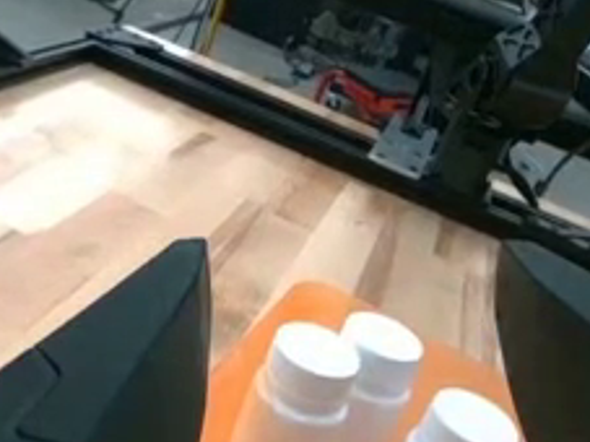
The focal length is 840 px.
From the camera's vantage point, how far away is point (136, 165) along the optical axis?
0.62m

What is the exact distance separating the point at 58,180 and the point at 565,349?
50.8 cm

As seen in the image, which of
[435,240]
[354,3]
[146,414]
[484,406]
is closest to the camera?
[146,414]

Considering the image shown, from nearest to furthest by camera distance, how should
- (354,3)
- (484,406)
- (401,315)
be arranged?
(484,406), (401,315), (354,3)

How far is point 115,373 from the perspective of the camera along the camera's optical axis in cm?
7.1

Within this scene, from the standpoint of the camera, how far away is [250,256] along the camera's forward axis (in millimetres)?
557

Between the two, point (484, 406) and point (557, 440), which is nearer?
point (557, 440)

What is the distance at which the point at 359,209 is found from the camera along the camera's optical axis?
691 mm

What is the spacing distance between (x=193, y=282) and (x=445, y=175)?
669 mm

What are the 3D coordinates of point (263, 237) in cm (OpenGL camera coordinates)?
(-2.2, -1.0, -58.7)

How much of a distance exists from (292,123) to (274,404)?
48.1 cm

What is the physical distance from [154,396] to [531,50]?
0.64 metres

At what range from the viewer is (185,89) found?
79.0 centimetres

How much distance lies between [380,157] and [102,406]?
713 mm

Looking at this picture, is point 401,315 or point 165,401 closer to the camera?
point 165,401

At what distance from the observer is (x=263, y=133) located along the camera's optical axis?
2.549 ft

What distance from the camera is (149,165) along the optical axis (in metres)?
0.63

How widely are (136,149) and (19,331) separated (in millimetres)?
265

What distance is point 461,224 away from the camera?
28.92 inches

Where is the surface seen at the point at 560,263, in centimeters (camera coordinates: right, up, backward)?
(3.0, -0.5, -9.9)

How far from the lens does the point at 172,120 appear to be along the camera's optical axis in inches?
28.95

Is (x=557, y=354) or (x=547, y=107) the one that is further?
(x=547, y=107)

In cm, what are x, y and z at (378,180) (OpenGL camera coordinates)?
(7.4, 3.7, -75.6)
